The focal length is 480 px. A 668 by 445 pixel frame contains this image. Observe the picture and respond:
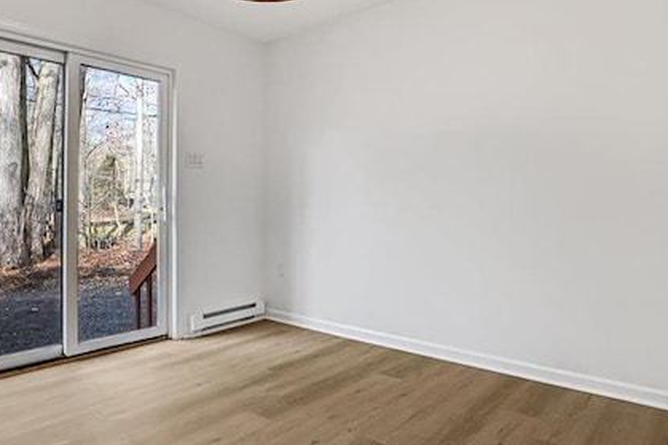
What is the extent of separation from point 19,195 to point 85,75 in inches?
37.8

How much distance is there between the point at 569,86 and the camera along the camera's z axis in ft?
9.96

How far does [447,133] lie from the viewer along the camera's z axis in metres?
3.49

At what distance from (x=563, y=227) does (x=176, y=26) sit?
10.2ft

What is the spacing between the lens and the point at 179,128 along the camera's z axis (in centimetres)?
376

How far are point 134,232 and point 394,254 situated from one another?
1995 millimetres

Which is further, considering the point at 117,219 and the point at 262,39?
the point at 262,39

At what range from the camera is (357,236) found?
3961 mm

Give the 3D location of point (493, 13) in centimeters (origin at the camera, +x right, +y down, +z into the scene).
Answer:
(102, -137, 329)

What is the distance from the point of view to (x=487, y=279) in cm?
337

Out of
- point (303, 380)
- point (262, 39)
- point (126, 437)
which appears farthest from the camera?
point (262, 39)

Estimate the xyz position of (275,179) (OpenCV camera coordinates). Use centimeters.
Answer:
(-57, -41, 448)

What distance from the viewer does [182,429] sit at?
2284 millimetres

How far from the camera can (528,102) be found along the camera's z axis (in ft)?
10.4

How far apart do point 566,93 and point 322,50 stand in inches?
76.4

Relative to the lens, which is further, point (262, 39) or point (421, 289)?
point (262, 39)

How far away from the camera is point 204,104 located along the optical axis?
3.96 m

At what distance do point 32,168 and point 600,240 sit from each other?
3.51m

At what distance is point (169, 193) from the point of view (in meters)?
3.75

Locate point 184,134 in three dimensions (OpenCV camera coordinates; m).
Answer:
(-1.23, -0.72, 3.79)

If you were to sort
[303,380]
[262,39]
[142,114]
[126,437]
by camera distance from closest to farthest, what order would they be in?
[126,437], [303,380], [142,114], [262,39]

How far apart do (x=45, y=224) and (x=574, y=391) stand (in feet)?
11.3

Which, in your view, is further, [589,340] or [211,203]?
[211,203]
